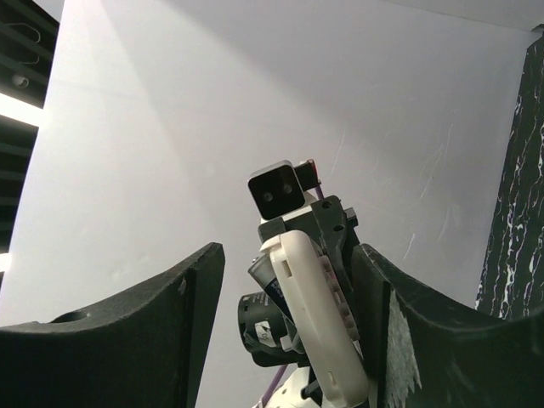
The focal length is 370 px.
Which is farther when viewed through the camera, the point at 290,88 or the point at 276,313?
the point at 290,88

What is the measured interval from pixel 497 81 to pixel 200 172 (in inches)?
24.79

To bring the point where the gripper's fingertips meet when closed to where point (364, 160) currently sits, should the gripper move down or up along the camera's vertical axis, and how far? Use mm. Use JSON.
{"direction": "up", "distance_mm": 107}

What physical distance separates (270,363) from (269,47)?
2.018 feet

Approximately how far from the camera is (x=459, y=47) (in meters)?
0.712

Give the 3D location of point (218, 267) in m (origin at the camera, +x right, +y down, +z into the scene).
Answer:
(-0.019, 0.023, 0.138)

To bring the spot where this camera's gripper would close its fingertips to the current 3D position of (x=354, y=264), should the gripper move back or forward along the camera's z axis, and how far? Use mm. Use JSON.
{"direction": "back", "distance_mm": 24}

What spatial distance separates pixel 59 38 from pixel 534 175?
3.108 ft

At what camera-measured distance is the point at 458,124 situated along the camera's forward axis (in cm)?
71.0

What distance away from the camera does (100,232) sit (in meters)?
0.785

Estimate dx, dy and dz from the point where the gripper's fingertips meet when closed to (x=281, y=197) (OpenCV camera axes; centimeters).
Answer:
(0.3, -2.4, 16.7)

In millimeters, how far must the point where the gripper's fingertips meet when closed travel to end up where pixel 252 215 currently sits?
604

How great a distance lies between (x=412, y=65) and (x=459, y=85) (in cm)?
10.2

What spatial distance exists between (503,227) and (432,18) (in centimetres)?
43.8

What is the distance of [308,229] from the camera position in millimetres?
285

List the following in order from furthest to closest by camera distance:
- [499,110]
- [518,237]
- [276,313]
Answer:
[499,110]
[518,237]
[276,313]

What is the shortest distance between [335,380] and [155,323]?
51mm

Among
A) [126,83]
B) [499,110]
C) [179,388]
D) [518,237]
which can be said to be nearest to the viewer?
[179,388]

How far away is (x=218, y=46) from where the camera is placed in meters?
0.762

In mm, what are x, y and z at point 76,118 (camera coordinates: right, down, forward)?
(-400, -175, 792)

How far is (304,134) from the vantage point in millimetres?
742

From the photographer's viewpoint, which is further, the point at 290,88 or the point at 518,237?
the point at 290,88

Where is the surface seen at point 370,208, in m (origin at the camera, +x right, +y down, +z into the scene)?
(0.198, 0.010, 0.727)

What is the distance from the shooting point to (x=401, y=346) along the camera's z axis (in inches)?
2.79

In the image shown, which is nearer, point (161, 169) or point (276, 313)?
point (276, 313)

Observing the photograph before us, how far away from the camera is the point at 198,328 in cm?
11.0

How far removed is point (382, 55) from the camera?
2.386 ft
